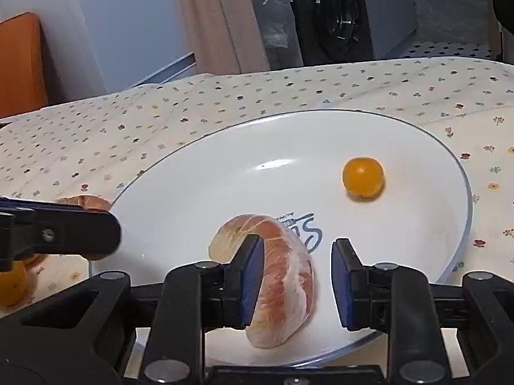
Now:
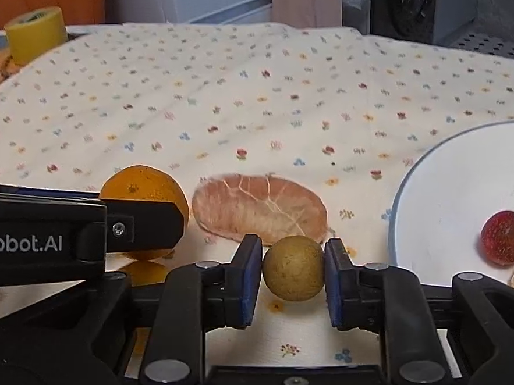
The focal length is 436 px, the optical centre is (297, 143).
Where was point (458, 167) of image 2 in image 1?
[197, 164]
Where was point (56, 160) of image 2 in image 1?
out of view
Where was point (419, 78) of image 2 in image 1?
[241, 103]
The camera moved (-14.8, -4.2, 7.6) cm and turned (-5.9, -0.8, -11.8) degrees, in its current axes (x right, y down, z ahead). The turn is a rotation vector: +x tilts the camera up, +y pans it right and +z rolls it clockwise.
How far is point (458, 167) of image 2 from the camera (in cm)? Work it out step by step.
In image 1: (197, 164)
Lens distortion: too large to triangulate
Estimated depth ≈ 21.8 cm
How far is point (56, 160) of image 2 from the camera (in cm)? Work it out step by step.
In image 1: out of view, so can't triangulate
Estimated depth ≈ 27.9 cm
